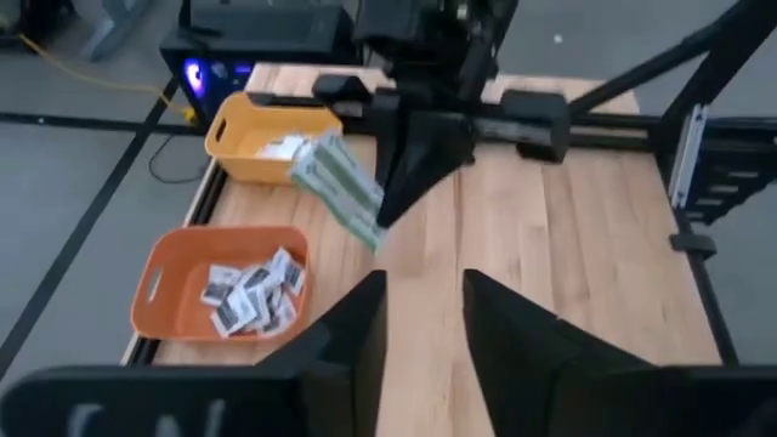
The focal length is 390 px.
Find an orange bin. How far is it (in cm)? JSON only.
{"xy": [171, 316], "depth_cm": 51.4}
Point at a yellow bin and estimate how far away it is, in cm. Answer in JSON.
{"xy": [249, 125], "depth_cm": 69.1}
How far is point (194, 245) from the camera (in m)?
0.536
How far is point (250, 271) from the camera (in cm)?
55.5
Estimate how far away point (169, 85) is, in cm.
207.2
